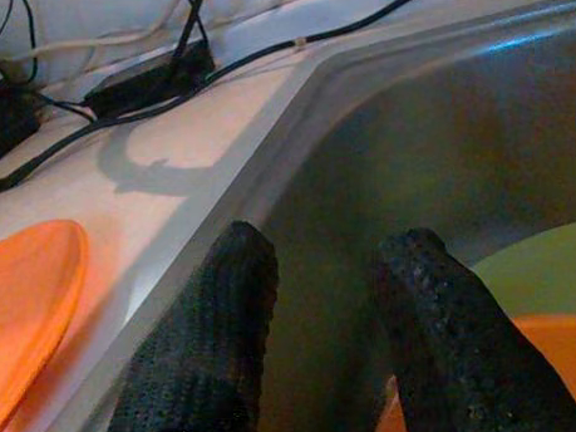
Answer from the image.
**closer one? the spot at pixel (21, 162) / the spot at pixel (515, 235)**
the spot at pixel (515, 235)

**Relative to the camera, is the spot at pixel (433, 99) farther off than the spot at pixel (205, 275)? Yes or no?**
yes

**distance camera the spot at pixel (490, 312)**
around 7.1 centimeters

